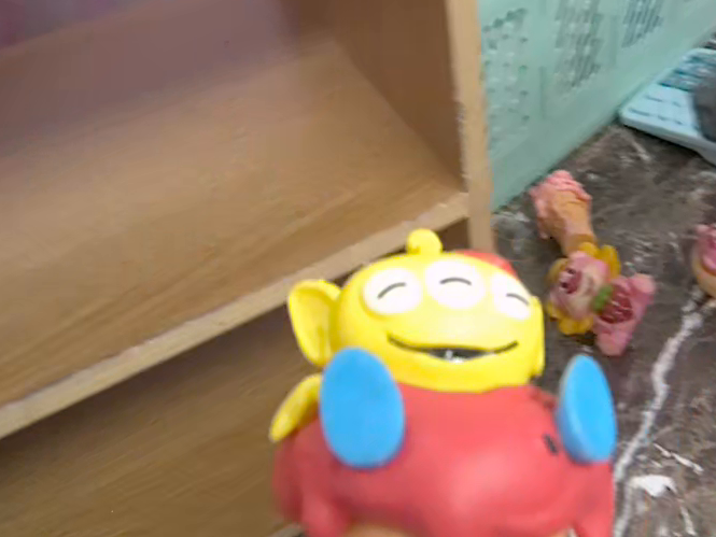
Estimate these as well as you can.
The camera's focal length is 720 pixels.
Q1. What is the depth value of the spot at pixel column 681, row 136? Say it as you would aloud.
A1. Fifty-two centimetres

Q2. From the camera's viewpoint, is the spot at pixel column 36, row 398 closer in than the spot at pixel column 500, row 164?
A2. Yes

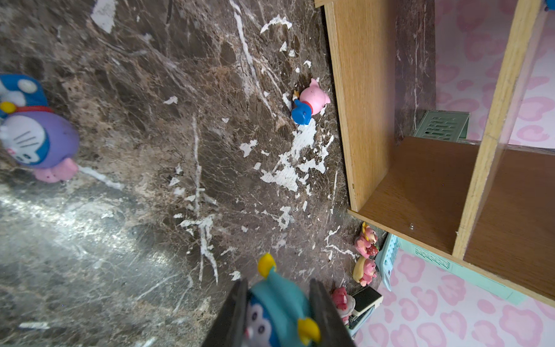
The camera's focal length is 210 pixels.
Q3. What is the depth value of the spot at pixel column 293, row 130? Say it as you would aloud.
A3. Twenty-six centimetres

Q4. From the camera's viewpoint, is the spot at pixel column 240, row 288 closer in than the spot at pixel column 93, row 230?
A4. Yes

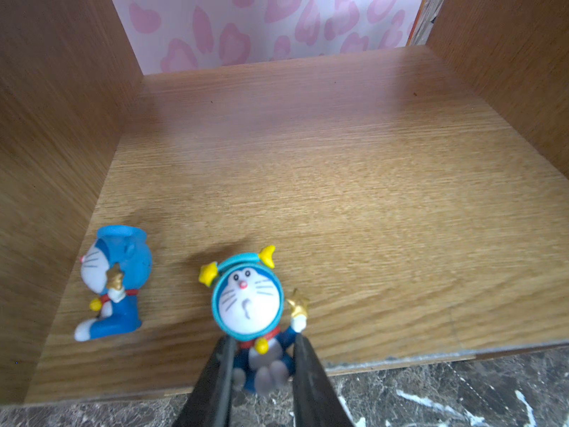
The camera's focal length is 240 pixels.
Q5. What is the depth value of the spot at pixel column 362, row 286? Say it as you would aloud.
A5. Twelve centimetres

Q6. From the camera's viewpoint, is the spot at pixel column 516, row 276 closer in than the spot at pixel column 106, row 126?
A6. Yes

